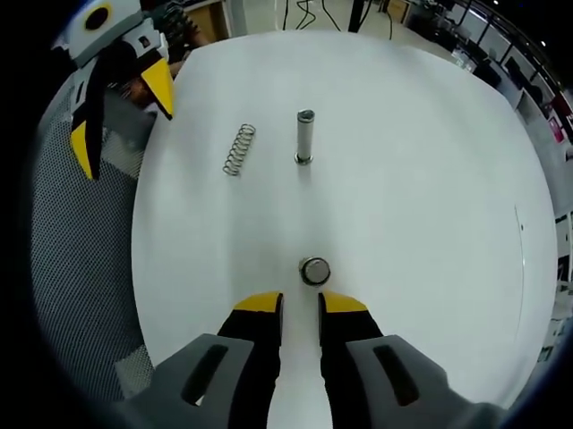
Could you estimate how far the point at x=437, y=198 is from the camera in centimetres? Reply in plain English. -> Roughly 15.7 cm.
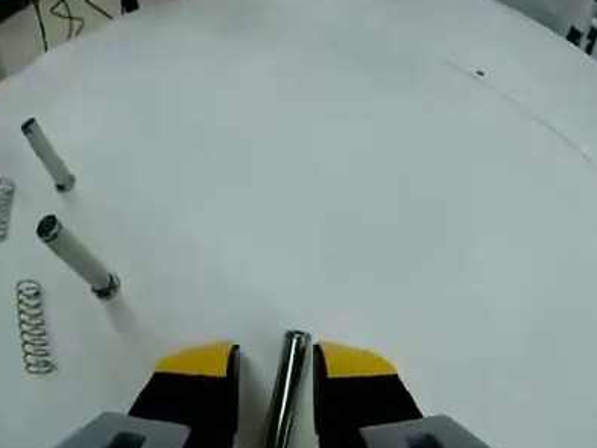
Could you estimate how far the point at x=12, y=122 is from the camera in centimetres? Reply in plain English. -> Roughly 23.2 cm.
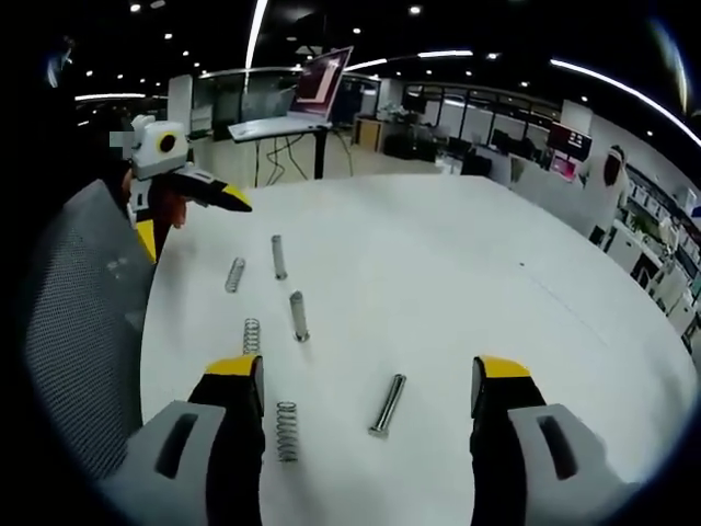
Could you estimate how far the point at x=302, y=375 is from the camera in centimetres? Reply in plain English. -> Roughly 18.1 cm.
